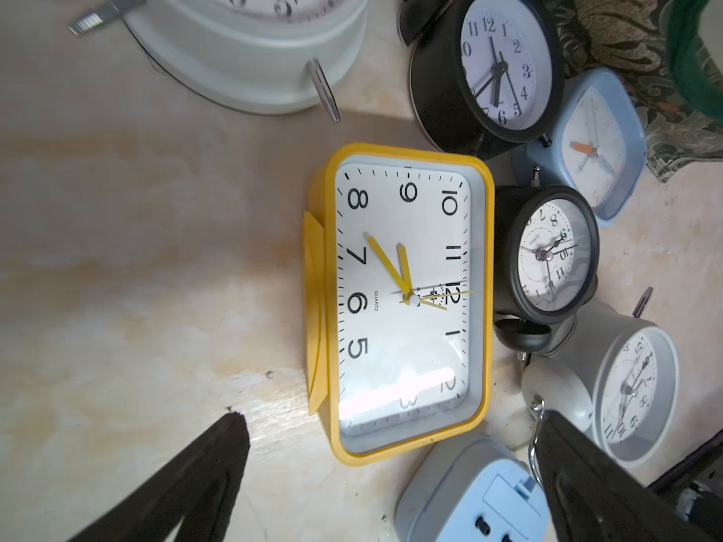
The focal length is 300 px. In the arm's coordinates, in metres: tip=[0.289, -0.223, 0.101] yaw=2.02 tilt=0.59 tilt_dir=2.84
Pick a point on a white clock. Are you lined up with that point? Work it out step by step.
White clock: at (605, 377)
Where the gripper would land: (344, 373)
Error right in the image ≈ 0.175 m
Error up in the image ≈ -0.029 m
Image right, in the arm's axes = (cos(yaw), sin(yaw)) = (cos(2.02), sin(2.02)) = (-0.434, 0.901)
Image up, in the arm's axes = (-sin(yaw), cos(yaw)) = (-0.901, -0.434)
Move = error right × image right + error up × image up = 0.175 × (-0.434, 0.901) + (-0.029) × (-0.901, -0.434) = (-0.050, 0.170) m
Goal = tip + move = (0.289, -0.223) + (-0.050, 0.170) = (0.239, -0.053) m
Distance to move = √((-0.050)² + 0.170²) = 0.177 m
Lined up (within 0.02 m)? 0.177 ≥ 0.02, so no
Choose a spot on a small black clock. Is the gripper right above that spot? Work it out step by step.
Small black clock: at (487, 80)
Where the gripper would land: (344, 373)
Error right in the image ≈ 0.083 m
Error up in the image ≈ 0.139 m
Image right, in the arm's axes = (cos(yaw), sin(yaw)) = (cos(2.02), sin(2.02)) = (-0.434, 0.901)
Image up, in the arm's axes = (-sin(yaw), cos(yaw)) = (-0.901, -0.434)
Move = error right × image right + error up × image up = 0.083 × (-0.434, 0.901) + 0.139 × (-0.901, -0.434) = (-0.161, 0.014) m
Goal = tip + move = (0.289, -0.223) + (-0.161, 0.014) = (0.128, -0.209) m
Distance to move = √((-0.161)² + 0.014²) = 0.162 m
Lined up (within 0.02 m)? 0.162 ≥ 0.02, so no
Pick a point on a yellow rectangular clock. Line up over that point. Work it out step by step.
Yellow rectangular clock: at (397, 235)
Where the gripper would land: (344, 373)
Error right in the image ≈ 0.030 m
Error up in the image ≈ 0.059 m
Image right, in the arm's axes = (cos(yaw), sin(yaw)) = (cos(2.02), sin(2.02)) = (-0.434, 0.901)
Image up, in the arm's axes = (-sin(yaw), cos(yaw)) = (-0.901, -0.434)
Move = error right × image right + error up × image up = 0.030 × (-0.434, 0.901) + 0.059 × (-0.901, -0.434) = (-0.066, 0.001) m
Goal = tip + move = (0.289, -0.223) + (-0.066, 0.001) = (0.223, -0.222) m
Distance to move = √((-0.066)² + 0.001²) = 0.066 m
Lined up to begin with (within 0.02 m)? 0.066 ≥ 0.02, so no
